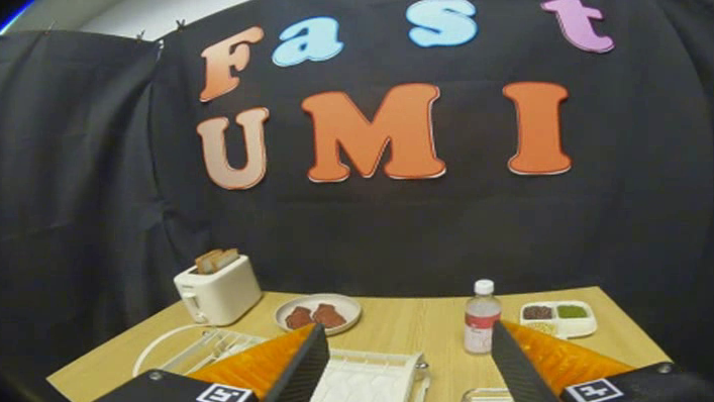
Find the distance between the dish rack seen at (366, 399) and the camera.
16.4 inches
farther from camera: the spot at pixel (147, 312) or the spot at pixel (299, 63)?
the spot at pixel (147, 312)
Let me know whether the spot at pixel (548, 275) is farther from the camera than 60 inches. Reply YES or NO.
NO
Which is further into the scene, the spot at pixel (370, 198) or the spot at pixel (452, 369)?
the spot at pixel (370, 198)
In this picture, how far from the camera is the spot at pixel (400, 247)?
31.3 inches
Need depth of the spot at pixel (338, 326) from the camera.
24.7 inches
